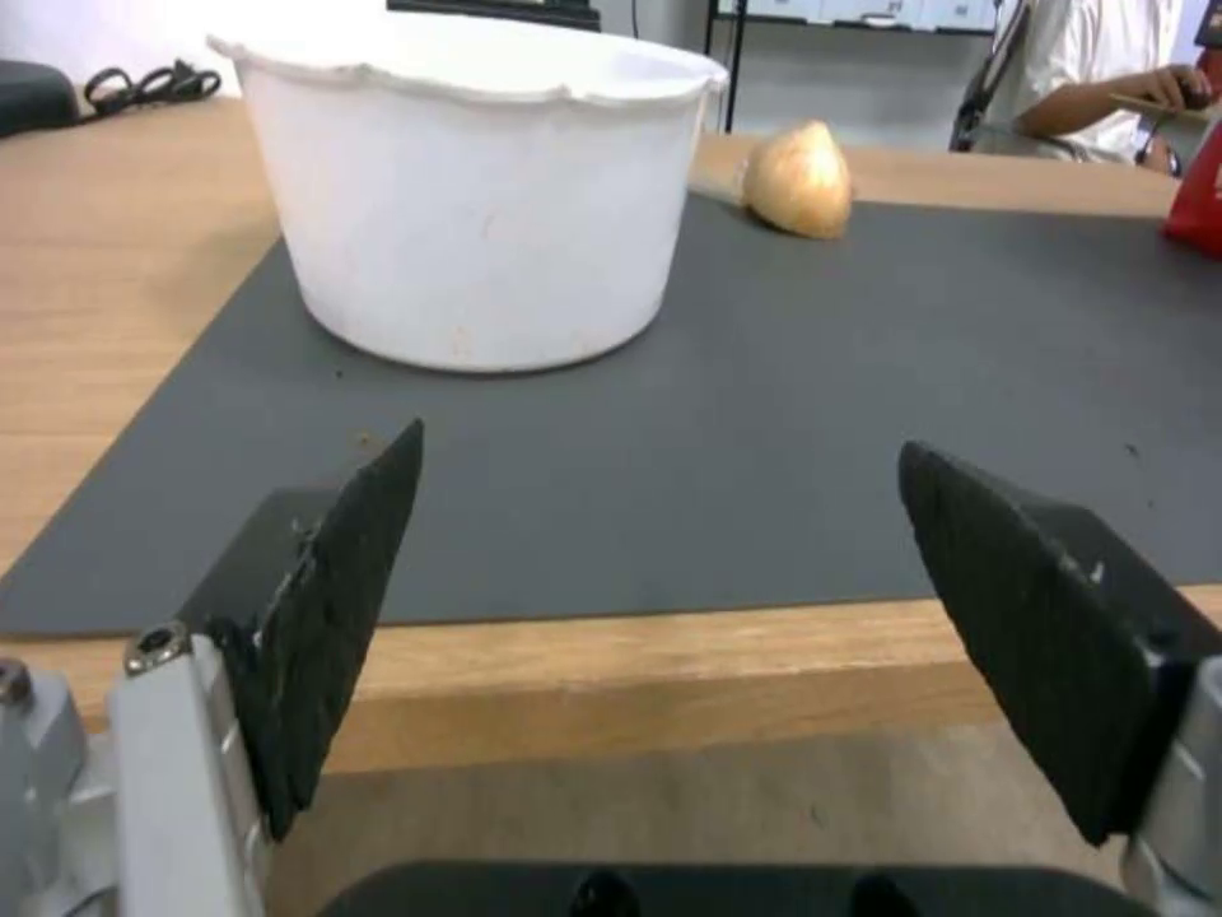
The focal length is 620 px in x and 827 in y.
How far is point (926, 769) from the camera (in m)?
1.115
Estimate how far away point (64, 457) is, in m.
0.220
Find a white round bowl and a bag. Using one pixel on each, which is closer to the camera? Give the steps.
White round bowl: at (477, 176), depth ~ 24.0 cm
Bag: at (1185, 227), depth ~ 54.8 cm
Compare the depths: 24.0 < 54.8
Answer: white round bowl
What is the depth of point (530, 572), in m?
0.196
